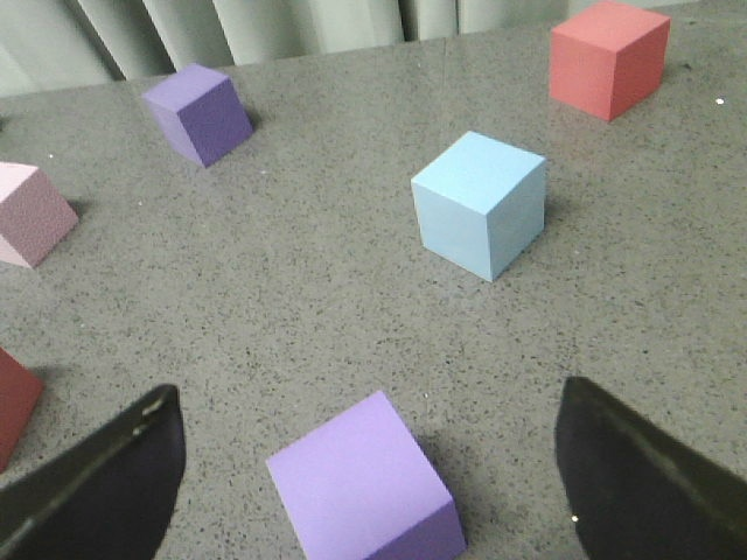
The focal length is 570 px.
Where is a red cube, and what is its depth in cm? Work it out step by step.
Location: (606, 58)
Edge pixels: (551, 44), (662, 74)
Span in the image = √((662 − 551)² + (74 − 44)²) = 115 px
Real span ≈ 9.2 cm
Distance from the camera = focal length × real span ÷ span in the image = 570 × 9.2 ÷ 115 = 45.6 cm
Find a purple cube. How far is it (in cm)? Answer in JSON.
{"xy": [367, 491], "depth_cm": 23.7}
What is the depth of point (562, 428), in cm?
11.4
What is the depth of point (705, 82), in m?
0.466
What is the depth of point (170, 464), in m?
0.108
